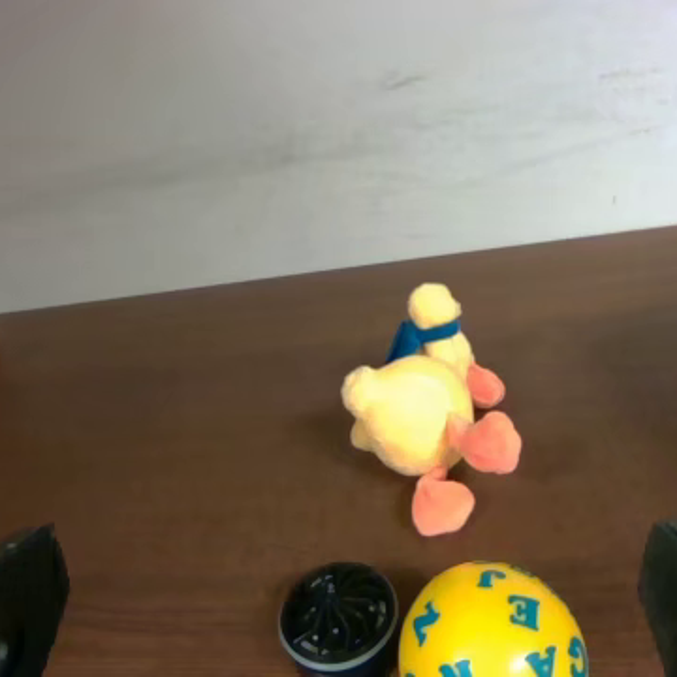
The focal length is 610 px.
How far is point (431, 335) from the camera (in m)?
0.368
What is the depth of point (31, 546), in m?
0.087
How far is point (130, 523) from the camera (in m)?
0.365
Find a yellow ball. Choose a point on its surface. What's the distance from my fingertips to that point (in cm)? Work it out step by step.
Where the fingertips would meet: at (351, 555), depth ≈ 9.5 cm
Yellow ball: at (491, 623), depth ≈ 20.9 cm
Forward = object depth − fingertip depth = 20.9 − 9.5 = 11.4 cm
Right of the fingertips ≈ 4.7 cm
Down from the fingertips ≈ 6.4 cm
Distance = √(forward² + right² + down²) = √(11.4² + 4.7² + 6.4²) = 13.9 cm
